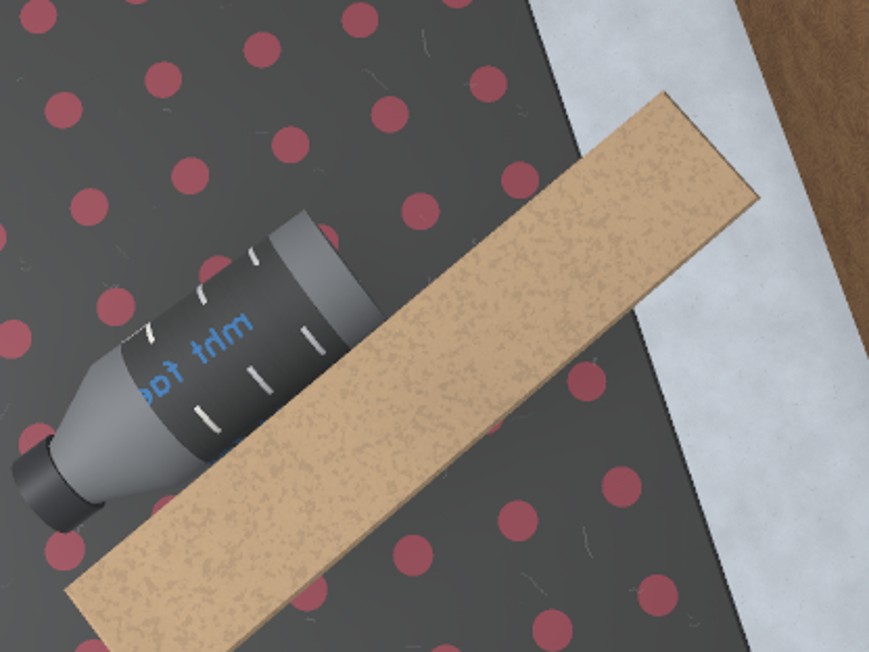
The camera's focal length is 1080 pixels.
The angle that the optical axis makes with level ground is 86°.
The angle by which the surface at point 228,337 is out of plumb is 87°.
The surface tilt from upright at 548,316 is 90°.
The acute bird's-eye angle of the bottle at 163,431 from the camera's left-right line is 37°.
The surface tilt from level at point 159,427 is 20°.
